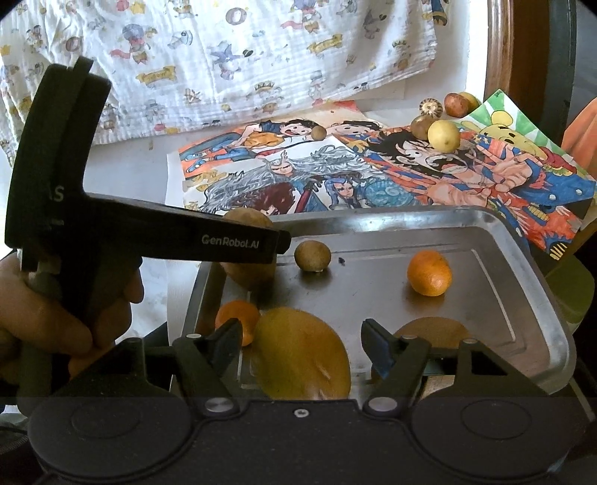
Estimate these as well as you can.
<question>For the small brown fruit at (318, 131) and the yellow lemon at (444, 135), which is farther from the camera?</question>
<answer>the small brown fruit</answer>
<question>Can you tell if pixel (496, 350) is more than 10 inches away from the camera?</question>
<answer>no</answer>
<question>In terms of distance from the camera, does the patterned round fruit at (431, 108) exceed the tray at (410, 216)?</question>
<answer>yes</answer>
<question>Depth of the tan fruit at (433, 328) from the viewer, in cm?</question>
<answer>14.2 centimeters</answer>
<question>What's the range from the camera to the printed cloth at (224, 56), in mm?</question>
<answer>373 millimeters</answer>
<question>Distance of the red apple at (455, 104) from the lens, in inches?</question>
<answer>19.8 inches</answer>
